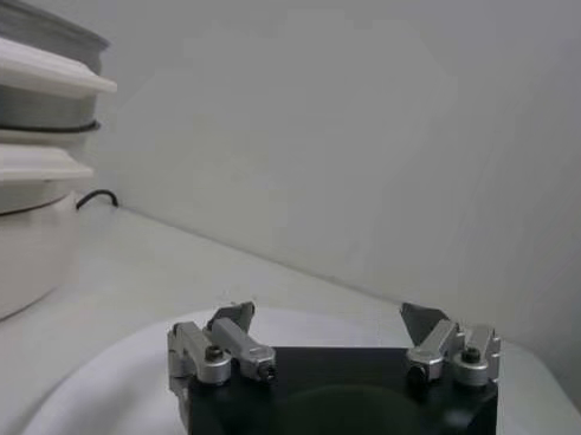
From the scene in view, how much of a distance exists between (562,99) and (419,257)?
0.243 m

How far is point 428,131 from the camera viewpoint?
463 mm

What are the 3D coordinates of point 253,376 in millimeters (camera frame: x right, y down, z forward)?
(-13, 59, 143)

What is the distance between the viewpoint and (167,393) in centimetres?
25.7

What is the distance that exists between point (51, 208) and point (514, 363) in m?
0.499

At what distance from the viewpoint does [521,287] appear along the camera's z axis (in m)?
0.469

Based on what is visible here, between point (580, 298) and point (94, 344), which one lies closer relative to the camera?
point (94, 344)

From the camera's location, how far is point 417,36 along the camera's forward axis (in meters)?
0.447

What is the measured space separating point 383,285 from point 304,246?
0.120 m

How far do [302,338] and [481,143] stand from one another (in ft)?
1.014

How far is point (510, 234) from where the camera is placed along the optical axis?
46.0 cm

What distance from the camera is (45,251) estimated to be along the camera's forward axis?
0.308 metres

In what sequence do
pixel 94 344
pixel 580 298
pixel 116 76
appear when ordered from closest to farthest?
pixel 94 344 < pixel 580 298 < pixel 116 76

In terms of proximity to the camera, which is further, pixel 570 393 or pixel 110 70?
pixel 110 70

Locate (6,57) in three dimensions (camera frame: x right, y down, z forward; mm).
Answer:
(-138, -78, 195)

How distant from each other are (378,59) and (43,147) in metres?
0.367

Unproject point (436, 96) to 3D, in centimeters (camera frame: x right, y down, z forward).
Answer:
(17.4, -14.5, 45.3)

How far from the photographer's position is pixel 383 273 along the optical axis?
0.512m

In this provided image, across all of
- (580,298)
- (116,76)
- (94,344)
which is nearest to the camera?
(94,344)

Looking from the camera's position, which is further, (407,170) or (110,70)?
(110,70)

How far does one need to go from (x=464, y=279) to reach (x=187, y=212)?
0.395 m

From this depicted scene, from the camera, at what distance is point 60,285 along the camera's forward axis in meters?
0.363

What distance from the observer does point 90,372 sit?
0.240m
